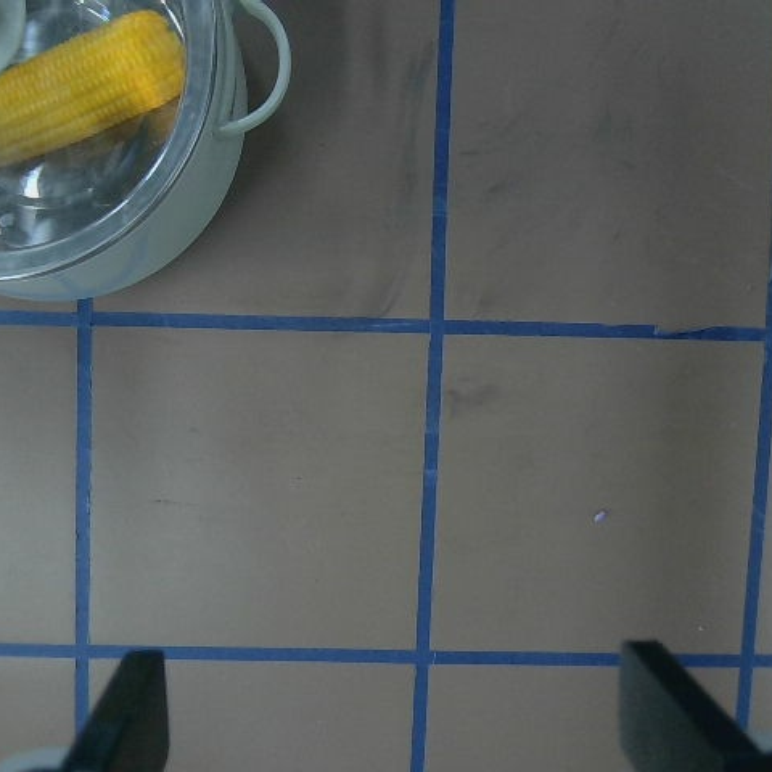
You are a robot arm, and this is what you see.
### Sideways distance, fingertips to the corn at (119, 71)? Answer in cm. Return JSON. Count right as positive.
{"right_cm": -13.0}

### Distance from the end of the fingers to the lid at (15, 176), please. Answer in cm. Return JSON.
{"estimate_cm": 37.6}

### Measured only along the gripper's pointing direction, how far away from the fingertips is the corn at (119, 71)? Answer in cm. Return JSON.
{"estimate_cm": 27.2}

